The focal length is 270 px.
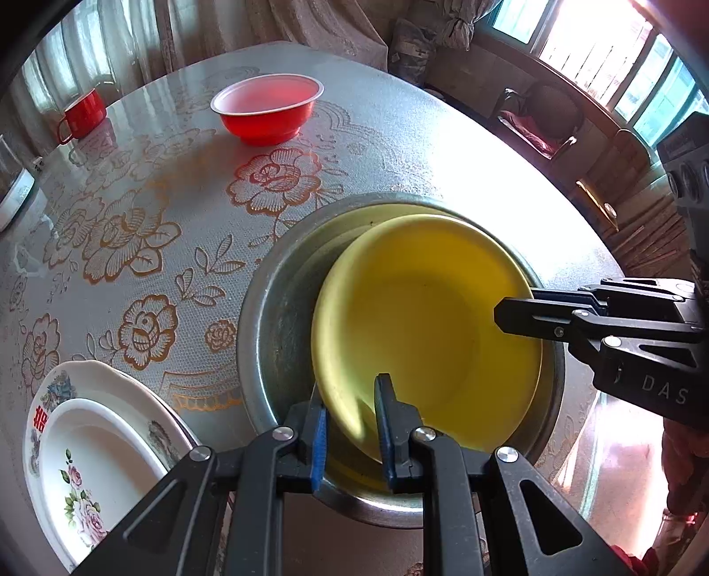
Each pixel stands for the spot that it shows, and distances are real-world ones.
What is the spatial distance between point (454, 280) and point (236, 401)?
0.474 ft

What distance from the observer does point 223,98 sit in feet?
0.648

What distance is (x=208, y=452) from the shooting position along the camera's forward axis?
0.064 metres

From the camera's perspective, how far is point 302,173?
223 mm

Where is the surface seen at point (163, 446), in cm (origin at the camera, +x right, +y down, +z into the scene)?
(-9.4, 6.8, 9.8)

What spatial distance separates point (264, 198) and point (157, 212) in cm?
10.6

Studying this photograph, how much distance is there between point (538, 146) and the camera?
1.162m

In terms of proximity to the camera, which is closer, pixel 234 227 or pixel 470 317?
pixel 470 317

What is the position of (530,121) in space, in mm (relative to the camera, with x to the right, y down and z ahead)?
(1281, -1351, 1286)

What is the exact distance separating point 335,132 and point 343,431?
0.951 feet

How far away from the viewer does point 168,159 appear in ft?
0.723

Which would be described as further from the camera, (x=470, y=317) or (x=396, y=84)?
(x=396, y=84)

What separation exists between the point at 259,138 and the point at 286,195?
0.081m

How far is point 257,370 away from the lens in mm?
104

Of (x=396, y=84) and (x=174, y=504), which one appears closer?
(x=174, y=504)

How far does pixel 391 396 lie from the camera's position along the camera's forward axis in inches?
3.90

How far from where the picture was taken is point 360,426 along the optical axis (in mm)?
95
